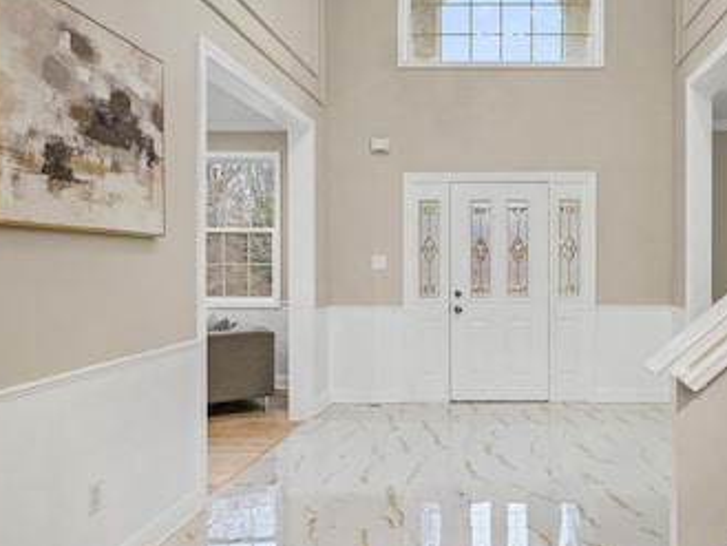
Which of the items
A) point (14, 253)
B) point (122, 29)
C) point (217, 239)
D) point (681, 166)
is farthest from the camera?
point (217, 239)

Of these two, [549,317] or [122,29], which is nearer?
[122,29]

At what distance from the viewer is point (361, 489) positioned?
3.88 metres

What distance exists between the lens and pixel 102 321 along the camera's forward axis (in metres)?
2.89

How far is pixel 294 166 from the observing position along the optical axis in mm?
5816

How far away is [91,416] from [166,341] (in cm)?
67

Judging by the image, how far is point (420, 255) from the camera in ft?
20.5

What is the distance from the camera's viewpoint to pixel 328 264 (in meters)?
6.28

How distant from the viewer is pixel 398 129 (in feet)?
20.3

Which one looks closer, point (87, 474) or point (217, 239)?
point (87, 474)

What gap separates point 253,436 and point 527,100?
3.40 m

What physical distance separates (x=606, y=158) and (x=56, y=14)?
4458mm

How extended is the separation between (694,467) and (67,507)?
6.77ft

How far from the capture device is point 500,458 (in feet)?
14.4

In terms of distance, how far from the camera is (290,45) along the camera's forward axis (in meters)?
5.17

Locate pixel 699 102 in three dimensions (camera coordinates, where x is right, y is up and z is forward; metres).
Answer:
(2.52, 1.29, 5.21)

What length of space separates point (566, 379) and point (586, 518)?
287 cm

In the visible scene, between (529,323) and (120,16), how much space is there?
4111 mm

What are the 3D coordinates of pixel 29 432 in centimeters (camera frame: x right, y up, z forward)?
(-98, -48, 245)

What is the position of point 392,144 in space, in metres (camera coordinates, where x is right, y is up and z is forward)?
(0.26, 1.07, 6.20)

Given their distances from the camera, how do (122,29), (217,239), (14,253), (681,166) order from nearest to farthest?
(14,253) → (122,29) → (681,166) → (217,239)

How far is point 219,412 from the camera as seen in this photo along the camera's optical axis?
614 cm

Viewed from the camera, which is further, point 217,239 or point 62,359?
point 217,239
